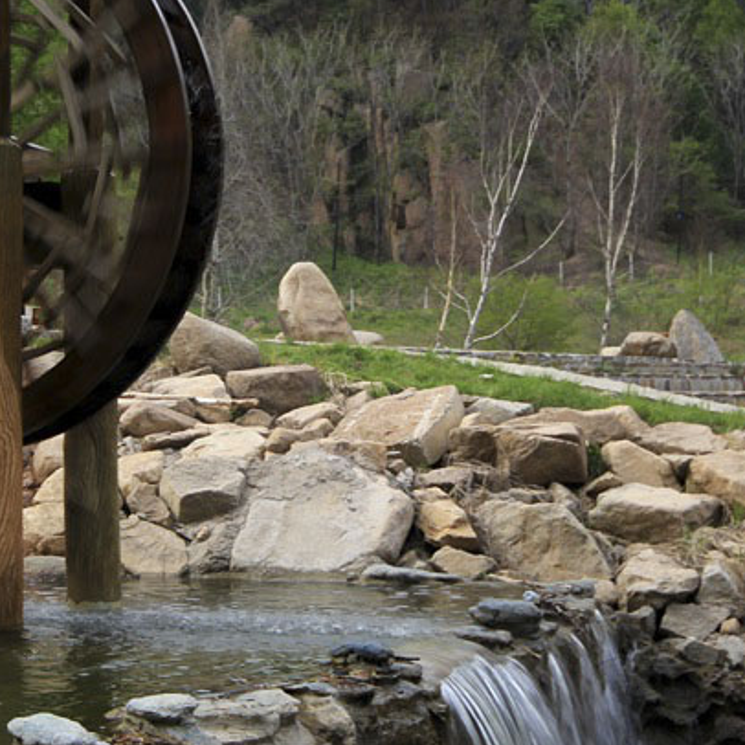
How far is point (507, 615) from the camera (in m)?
7.703
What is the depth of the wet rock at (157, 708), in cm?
548.8
